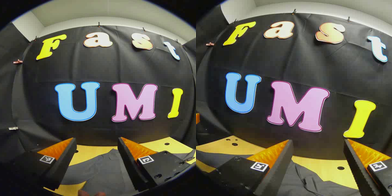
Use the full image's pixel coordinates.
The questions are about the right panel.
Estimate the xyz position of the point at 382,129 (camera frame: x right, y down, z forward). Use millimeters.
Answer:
(660, 287, 534)

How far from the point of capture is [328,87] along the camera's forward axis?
0.619 metres

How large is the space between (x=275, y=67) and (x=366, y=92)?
651 millimetres

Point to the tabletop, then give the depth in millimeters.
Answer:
(332, 168), 551 millimeters

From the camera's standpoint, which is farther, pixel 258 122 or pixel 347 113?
pixel 258 122

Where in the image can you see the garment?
[309, 183]

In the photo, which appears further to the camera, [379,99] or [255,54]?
[255,54]

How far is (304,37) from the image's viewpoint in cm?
66.7

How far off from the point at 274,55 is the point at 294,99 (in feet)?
1.239

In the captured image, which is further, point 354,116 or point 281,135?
point 281,135

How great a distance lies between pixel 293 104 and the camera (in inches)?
25.57

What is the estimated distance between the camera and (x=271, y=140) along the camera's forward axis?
72.4 cm

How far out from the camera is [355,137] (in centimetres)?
59.1

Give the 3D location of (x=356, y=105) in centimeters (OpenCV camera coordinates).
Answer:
(39.5, 6.1, 57.0)

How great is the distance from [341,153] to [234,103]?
92.9 centimetres

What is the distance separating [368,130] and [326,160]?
44.6 cm

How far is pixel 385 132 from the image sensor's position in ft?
1.714

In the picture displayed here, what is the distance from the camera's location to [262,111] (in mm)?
687

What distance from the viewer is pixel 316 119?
0.622 m
